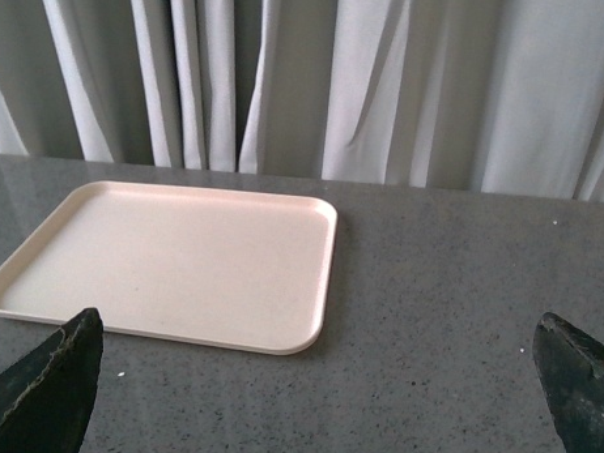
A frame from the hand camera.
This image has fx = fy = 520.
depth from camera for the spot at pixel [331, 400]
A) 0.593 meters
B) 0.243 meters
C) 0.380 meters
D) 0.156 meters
C
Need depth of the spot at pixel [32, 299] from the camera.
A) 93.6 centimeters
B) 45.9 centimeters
B
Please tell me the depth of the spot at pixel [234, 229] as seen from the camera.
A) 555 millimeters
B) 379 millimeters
A
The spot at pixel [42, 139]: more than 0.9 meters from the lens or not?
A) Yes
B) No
B
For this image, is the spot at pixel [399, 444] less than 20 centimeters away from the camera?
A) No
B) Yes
A
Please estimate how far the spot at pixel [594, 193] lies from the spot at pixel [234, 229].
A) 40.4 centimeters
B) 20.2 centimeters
A
